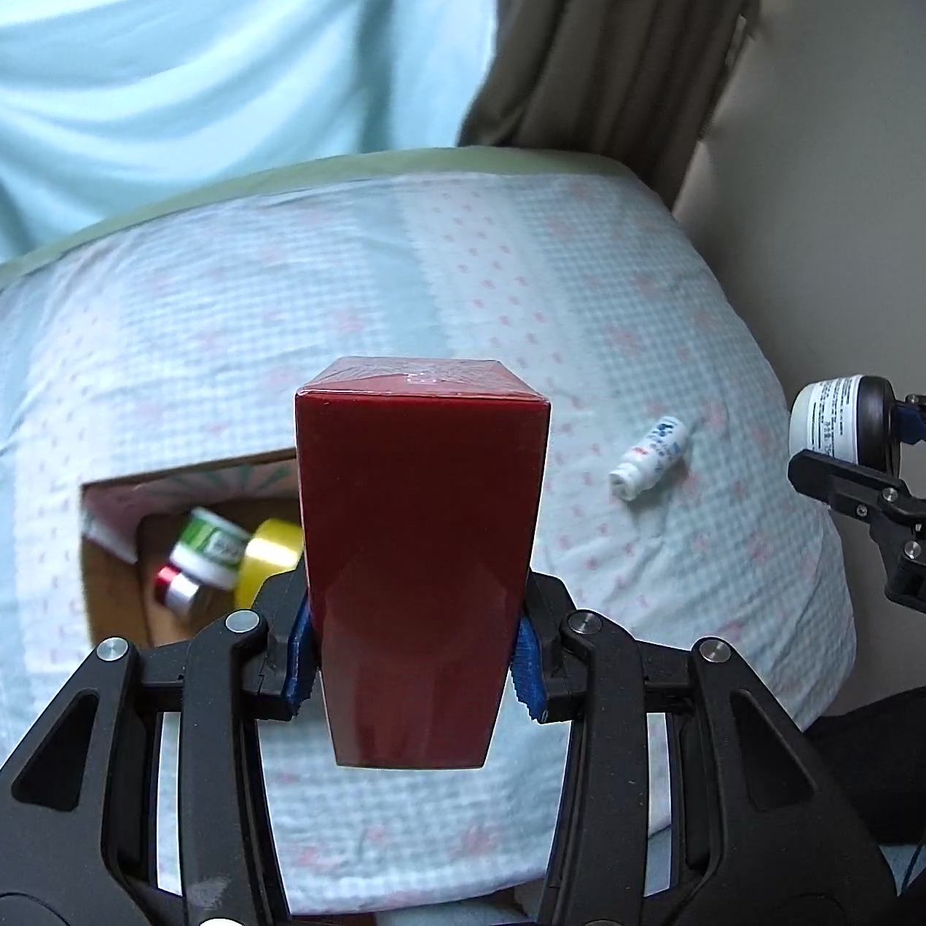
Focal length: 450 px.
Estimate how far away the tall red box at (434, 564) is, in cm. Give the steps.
Physical size ≈ 4.4 cm
Opposite edges: (305, 561), (529, 567)
Size in the image = sqrt((529 - 305)^2 + (567 - 561)^2) = 224 px
Distance from the camera = focal length * physical size / size in the image = 450 * 4.4 / 224 = 8.8 cm
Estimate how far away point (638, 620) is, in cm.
39.3
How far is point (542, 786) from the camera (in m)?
0.318
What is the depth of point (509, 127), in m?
0.674
